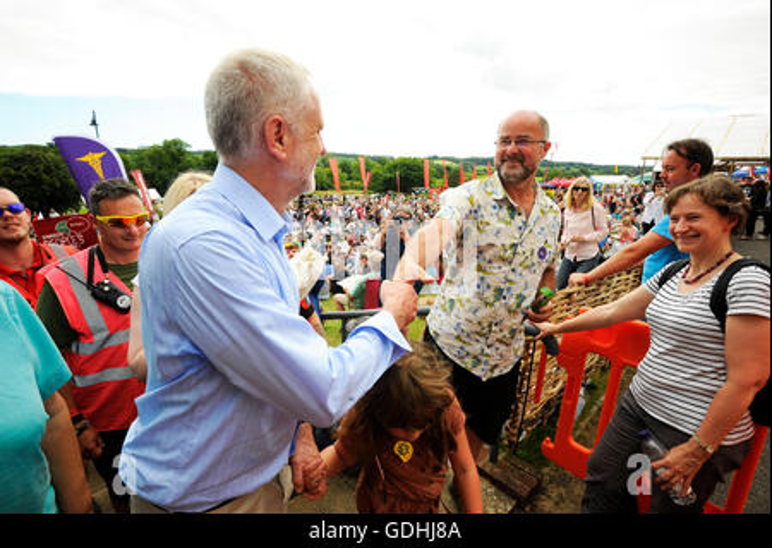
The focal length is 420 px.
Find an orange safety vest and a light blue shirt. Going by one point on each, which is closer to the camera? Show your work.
Orange safety vest: pixel (96, 346), depth ≈ 131.4 cm
Light blue shirt: pixel (232, 354), depth ≈ 72.2 cm
Depths: 72.2 < 131.4
Closer: light blue shirt
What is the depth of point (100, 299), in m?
1.328
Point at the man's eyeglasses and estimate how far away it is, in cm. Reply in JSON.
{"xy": [124, 220], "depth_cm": 145.0}
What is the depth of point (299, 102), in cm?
82.9
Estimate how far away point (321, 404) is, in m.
0.738
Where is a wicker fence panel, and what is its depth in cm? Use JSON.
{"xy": [554, 371], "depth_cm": 207.8}
